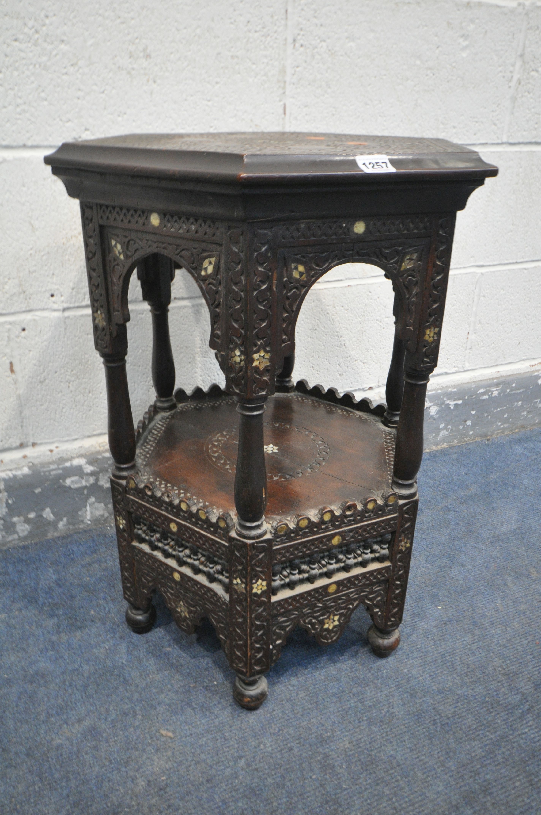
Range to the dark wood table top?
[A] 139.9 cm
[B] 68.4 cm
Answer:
[B] 68.4 cm
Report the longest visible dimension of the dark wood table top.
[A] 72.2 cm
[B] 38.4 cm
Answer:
[B] 38.4 cm
